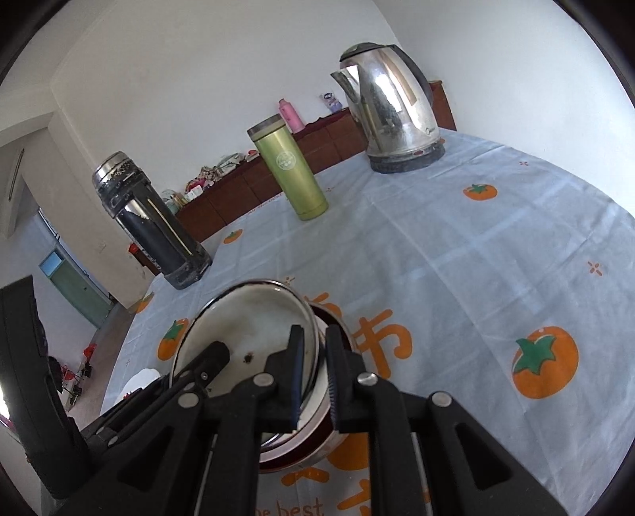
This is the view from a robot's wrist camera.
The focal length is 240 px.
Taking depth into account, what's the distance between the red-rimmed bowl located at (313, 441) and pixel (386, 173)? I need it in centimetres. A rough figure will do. About 43 cm.
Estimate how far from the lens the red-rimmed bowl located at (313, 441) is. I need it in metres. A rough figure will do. Approximately 0.10 m.
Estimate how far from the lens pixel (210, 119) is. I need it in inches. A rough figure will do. The camera is 75 in from pixel (210, 119).
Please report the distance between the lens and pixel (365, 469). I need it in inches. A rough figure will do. It's roughly 5 in from the lens.
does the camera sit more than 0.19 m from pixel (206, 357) no
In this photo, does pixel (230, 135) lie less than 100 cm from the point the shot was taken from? no
